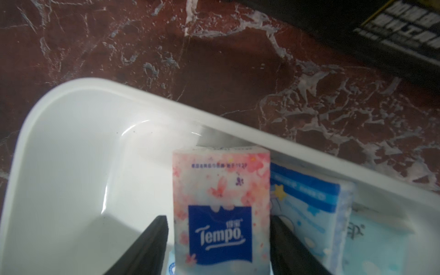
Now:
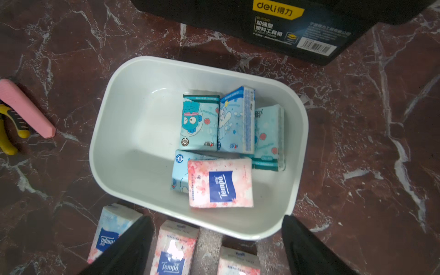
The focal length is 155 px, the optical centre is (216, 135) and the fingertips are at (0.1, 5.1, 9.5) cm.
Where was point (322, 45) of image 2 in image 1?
out of view
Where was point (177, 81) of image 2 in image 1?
[174, 115]
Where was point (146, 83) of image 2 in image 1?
[111, 119]
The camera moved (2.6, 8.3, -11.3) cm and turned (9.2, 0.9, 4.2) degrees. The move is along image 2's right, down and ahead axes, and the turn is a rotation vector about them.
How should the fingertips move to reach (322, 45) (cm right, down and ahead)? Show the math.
In image 1: out of view, so can't triangulate
Depth by eye ≈ 19.0 cm
Right of the camera ≈ 13.1 cm
Down from the camera ≈ -10.3 cm
From the fingertips = (right, down, depth) - fingertips = (13.1, -10.3, 19.0) - (0.1, 5.1, 9.5) = (13.0, -15.4, 9.5) cm
Would closing now pinch that exact spot? no
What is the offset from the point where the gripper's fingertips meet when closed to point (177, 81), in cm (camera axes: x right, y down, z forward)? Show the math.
In image 1: (174, 115)
Lens distortion: small
With the camera's turn undone = (174, 115) rotated by (-9.2, -0.9, -4.2) degrees = (171, 143)
Parallax in y = 143 - 81 = 62 px
Pixels from centre = 143 - 135 = 8 px
Depth = (focal length · move down - pixels from centre · move ahead) / parallax = (155 · 8.3 - 8 · (-11.3)) / 62 = (1286.5 - (-90.4)) / 62 = 1376.9 / 62 = 22.2 cm
Right of the camera ≈ -5.6 cm
Down from the camera ≈ -7.1 cm
From the fingertips = (right, down, depth) - fingertips = (-5.6, -7.1, 22.2) - (0.1, 5.1, 9.5) = (-5.7, -12.2, 12.7) cm
Would closing now pinch that exact spot? no
